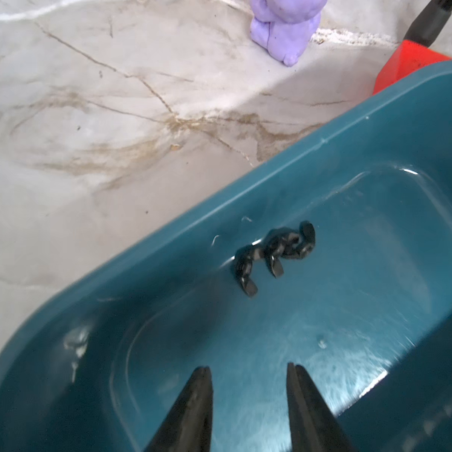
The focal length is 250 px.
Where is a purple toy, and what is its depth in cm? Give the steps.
Pixel: (284, 25)
Endpoints: (250, 33), (313, 33)
Span in the image = 313 - 250 = 63 px
Actual span ≈ 3.8 cm
Depth = focal length × actual span / span in the image = 250 × 3.8 / 63 = 15.1 cm
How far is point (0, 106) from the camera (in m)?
0.147
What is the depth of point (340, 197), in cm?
15.1
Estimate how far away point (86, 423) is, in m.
0.109
